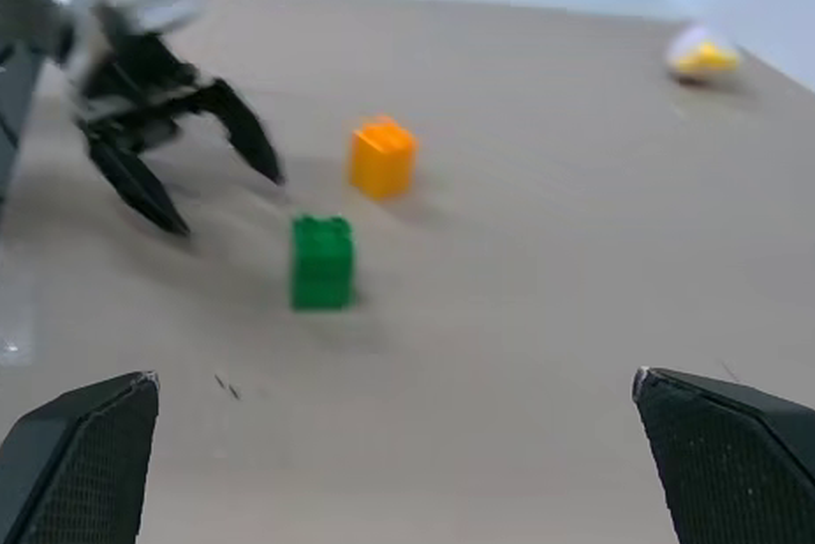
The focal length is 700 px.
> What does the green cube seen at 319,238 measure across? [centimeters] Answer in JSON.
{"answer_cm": 3.0}
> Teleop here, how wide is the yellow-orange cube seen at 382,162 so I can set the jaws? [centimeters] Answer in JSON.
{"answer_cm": 3.8}
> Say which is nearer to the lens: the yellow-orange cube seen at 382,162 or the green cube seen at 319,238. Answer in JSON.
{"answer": "green cube"}
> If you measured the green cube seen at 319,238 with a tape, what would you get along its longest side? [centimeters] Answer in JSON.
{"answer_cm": 4.5}
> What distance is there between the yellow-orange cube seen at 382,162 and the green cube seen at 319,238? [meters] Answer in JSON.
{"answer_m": 0.112}
